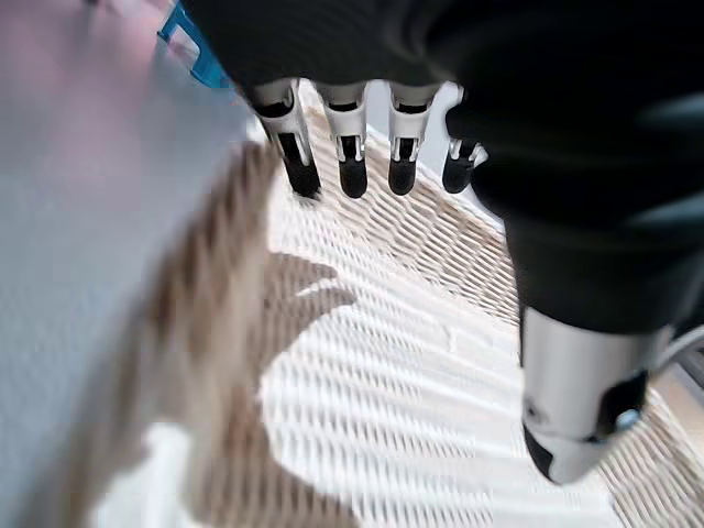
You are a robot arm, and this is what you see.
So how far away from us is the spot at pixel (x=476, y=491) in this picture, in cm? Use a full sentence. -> The distance from the camera to the spot at pixel (x=476, y=491) is 17.9cm.
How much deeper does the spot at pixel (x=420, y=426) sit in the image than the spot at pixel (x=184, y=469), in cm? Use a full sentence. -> How much farther the spot at pixel (x=420, y=426) is than the spot at pixel (x=184, y=469) from the camera: 7.5cm.
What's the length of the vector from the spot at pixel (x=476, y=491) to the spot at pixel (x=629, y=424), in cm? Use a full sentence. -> The spot at pixel (x=476, y=491) and the spot at pixel (x=629, y=424) are 13.8cm apart.
